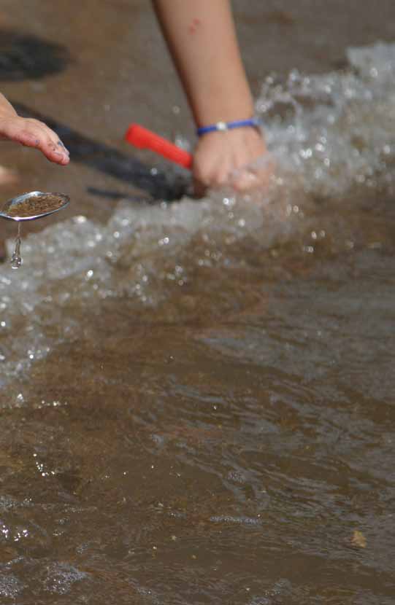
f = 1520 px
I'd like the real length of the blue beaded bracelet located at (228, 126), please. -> 0.05m
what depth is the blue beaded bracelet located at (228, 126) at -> 1.25m
